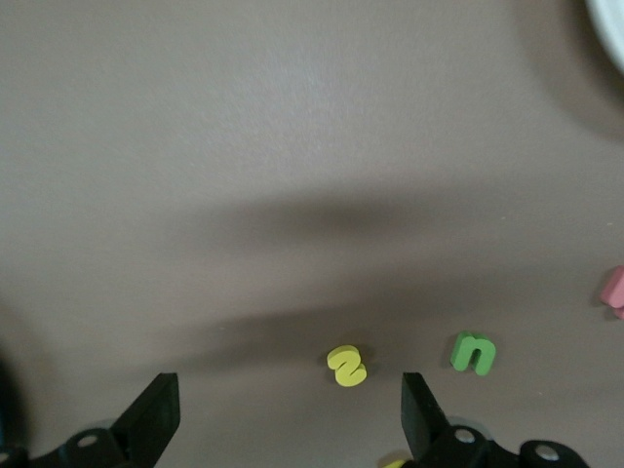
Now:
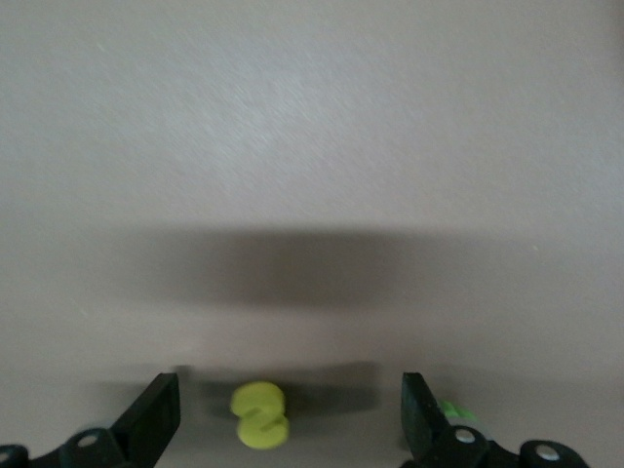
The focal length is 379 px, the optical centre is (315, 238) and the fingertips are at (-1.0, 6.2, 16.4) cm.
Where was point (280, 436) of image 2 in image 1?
[362, 376]
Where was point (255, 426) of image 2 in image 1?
[345, 372]
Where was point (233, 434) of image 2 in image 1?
[332, 380]
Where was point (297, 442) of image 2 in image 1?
[373, 376]
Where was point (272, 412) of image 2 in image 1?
[355, 363]
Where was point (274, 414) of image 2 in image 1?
[356, 364]
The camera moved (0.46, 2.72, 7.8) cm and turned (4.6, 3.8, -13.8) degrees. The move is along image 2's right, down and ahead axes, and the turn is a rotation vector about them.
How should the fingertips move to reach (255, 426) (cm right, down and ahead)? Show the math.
Match in image 1: (345, 372)
Lens distortion: small
Without the rotation = (345, 372) rotated by (-4.6, -3.8, 13.8) degrees = (283, 407)
Parallax in x = 283 - 255 = 28 px
Pixels from centre = 283 - 315 = -32 px
Depth = (focal length × move right - pixels from centre × move ahead) / parallax = (379 × 0.46 - (-32) × 7.8) / 28 = (174.34 - (-249.6)) / 28 = 423.94 / 28 = 15.1 cm
Right of the camera = (x - centre x) × depth / focal length = (255 - 315) × 15.1 / 379 = -2.4 cm
Down from the camera = (y - centre y) × depth / focal length = (426 - 238) × 15.1 / 379 = 7.5 cm
Offset = (right, down, depth) - fingertips = (-2.4, 7.5, 15.1) - (-1.0, 6.2, 16.4) = (-1.4, 1.3, -1.3) cm
Between the fingers? maybe
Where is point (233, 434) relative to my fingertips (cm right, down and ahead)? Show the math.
Match in image 1: (332, 380)
Lens distortion: small
Without the rotation = (332, 380) rotated by (-4.6, -3.8, 13.8) degrees = (268, 413)
Parallax in x = 268 - 233 = 35 px
Pixels from centre = 268 - 315 = -47 px
Depth = (focal length × move right - pixels from centre × move ahead) / parallax = (379 × 0.46 - (-47) × 7.8) / 35 = (174.34 - (-366.6)) / 35 = 540.94 / 35 = 15.5 cm
Right of the camera = (x - centre x) × depth / focal length = (233 - 315) × 15.5 / 379 = -3.4 cm
Down from the camera = (y - centre y) × depth / focal length = (434 - 238) × 15.5 / 379 = 8.0 cm
Offset = (right, down, depth) - fingertips = (-3.4, 8.0, 15.5) - (-1.0, 6.2, 16.4) = (-2.4, 1.8, -0.9) cm
Between the fingers? maybe
